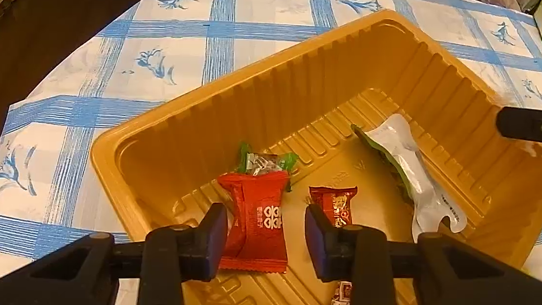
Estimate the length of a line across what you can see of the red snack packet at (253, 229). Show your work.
Real size: about 6.1 cm
Edge pixels: (253, 175), (253, 271)
Size in the image = 271 - 175 = 96 px
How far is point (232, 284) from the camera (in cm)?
21.1
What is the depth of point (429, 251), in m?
0.082
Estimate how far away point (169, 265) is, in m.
0.079
